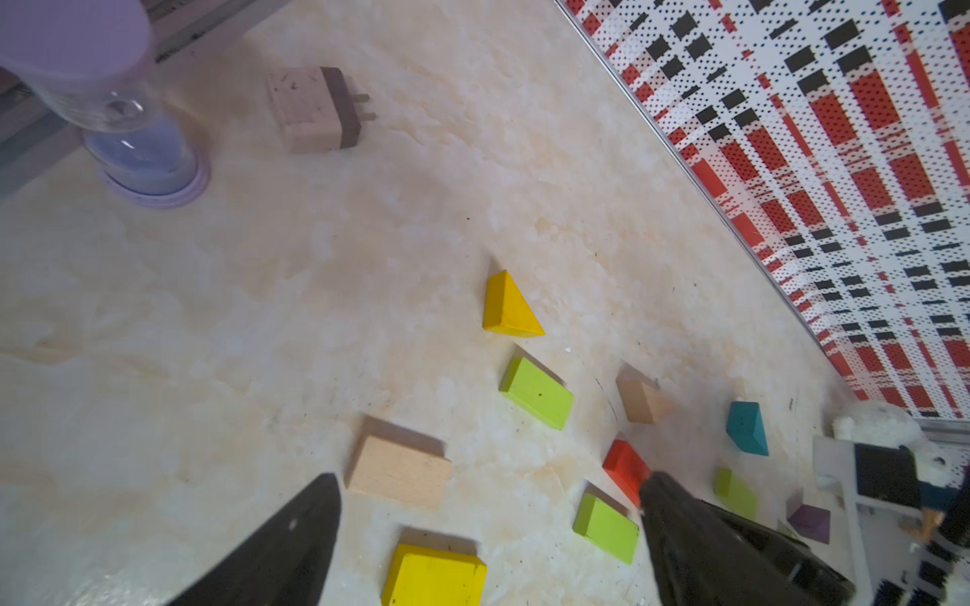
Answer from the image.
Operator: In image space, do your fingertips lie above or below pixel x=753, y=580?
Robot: In the image, the fingertips are above pixel x=753, y=580.
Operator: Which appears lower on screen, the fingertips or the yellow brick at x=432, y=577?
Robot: The yellow brick at x=432, y=577 is lower in the image.
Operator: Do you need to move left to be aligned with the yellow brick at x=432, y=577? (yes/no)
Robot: Yes
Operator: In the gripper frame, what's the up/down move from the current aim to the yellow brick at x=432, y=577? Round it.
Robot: Seen from the wrist camera, the yellow brick at x=432, y=577 sits off the gripper axis vertically, at 0.15 meters down.
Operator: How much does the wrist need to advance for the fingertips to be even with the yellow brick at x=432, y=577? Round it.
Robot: The gripper's remaining advance to be level with the yellow brick at x=432, y=577 is 0.05 meters.
